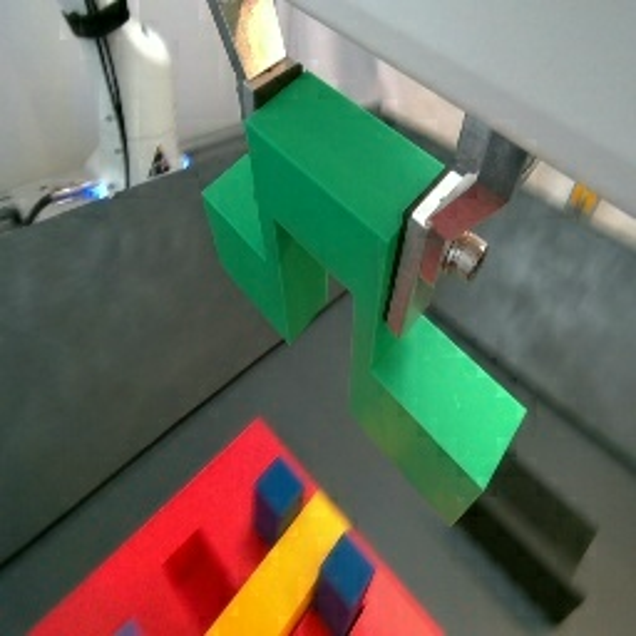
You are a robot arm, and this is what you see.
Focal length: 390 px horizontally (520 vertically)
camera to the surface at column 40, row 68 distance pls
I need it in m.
0.68 m
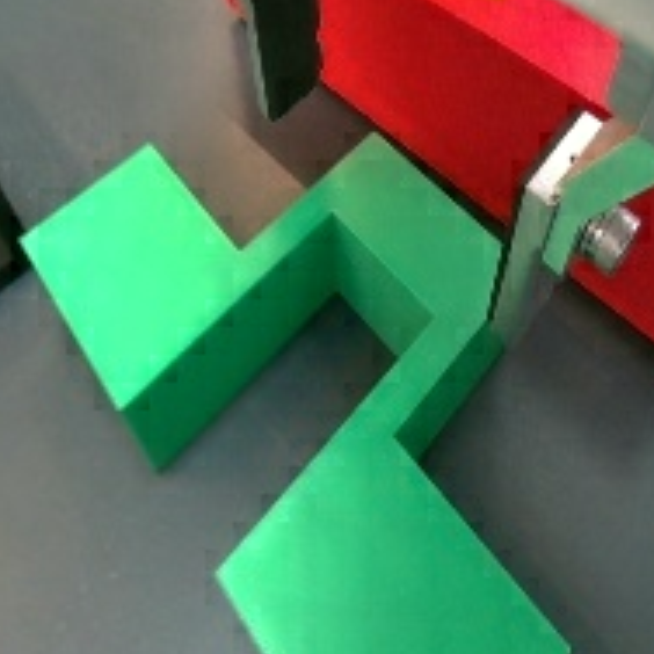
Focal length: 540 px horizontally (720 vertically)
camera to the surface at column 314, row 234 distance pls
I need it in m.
0.16 m
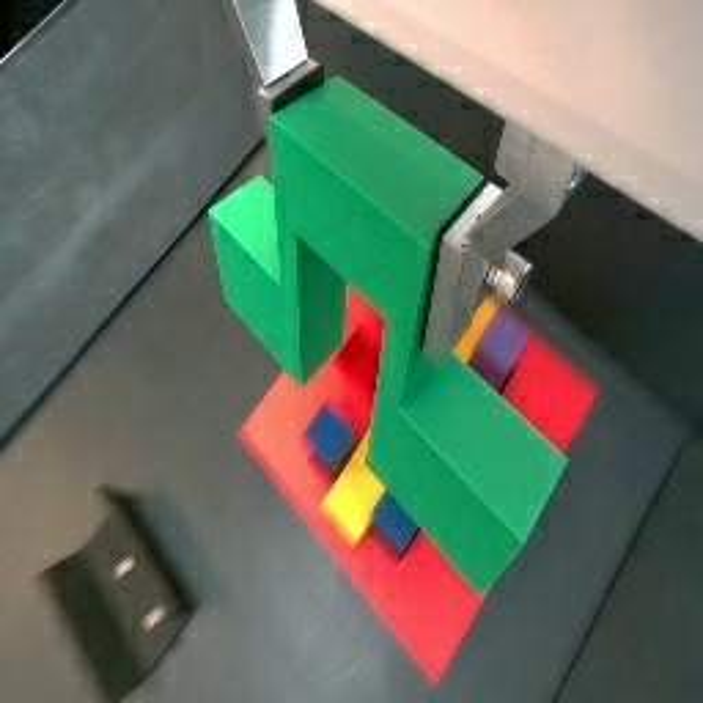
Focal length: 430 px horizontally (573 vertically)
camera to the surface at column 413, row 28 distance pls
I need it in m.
0.08 m
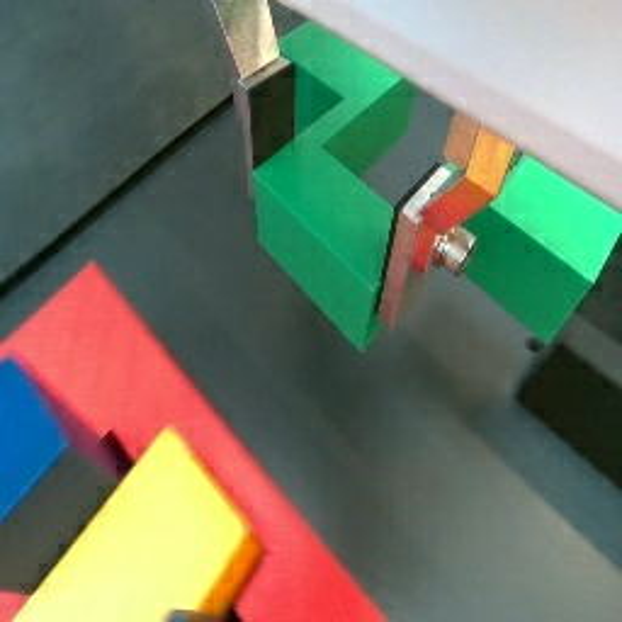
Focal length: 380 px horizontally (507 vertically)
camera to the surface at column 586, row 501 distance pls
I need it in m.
0.19 m
